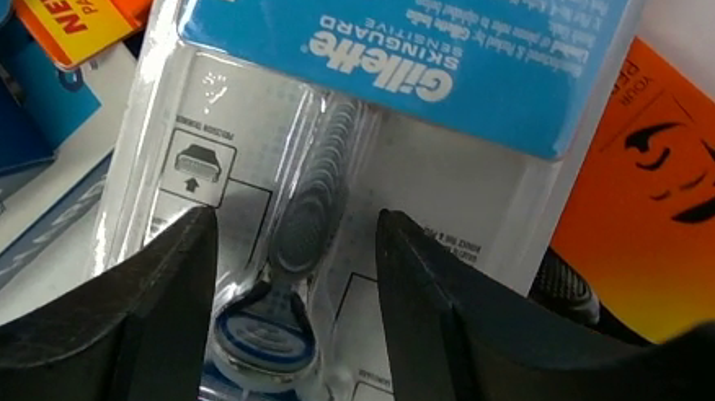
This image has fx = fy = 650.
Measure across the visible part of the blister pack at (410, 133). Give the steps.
Real size ≈ 10.0 cm
Endpoints: (142, 56), (573, 180)
Size in pixels = √((573 − 142)² + (180 − 56)²) = 448 px
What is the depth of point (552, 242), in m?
0.15
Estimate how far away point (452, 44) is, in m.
0.12
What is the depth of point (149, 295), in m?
0.09
